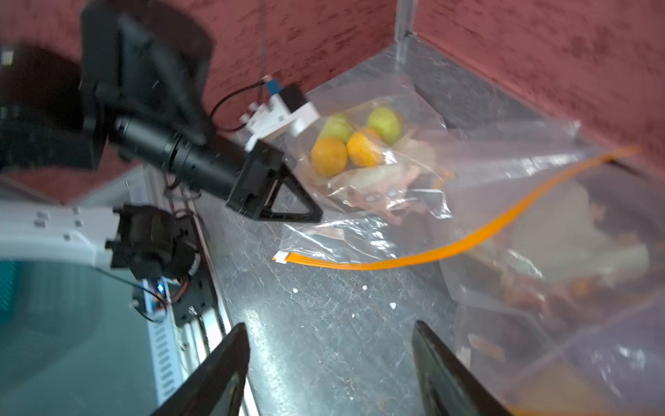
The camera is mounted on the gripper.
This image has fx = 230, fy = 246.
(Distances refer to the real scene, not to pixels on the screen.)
Pixel 387,19 from pixel 188,298, distance? Reply in plain English.

Measured point to point, pixel 387,19 and pixel 188,298 are 814mm apart.

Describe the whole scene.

A black robot arm with a gripper reaches over a grey speckled surface with reddish panels behind it. Clear plastic bags lie on the surface, one with an orange strip along its edge and green and orange round items showing through the plastic. Two dark gripper fingers show at the bottom of the view, and a white rail with wiring is on the left.

Pick the nearer of pixel 426,81 and pixel 578,24. Reply in plain English.

From the camera's viewpoint, the closer of pixel 426,81 and pixel 578,24 is pixel 578,24.

Looking at this photo, what's the depth of pixel 188,298? Reply in plain English.

Pixel 188,298 has a depth from the camera of 399mm.

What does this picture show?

It shows a black robot gripper near clear plastic bags on a grey surface, with round green and orange items visible through the plastic.

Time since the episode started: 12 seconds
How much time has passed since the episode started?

12 seconds

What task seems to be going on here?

A robot seems to be handling clear zip bags with items in them.

What's the distance from my viewpoint to the point at 336,127? Reply in plain English.

The point at 336,127 has a depth from the camera of 469mm.

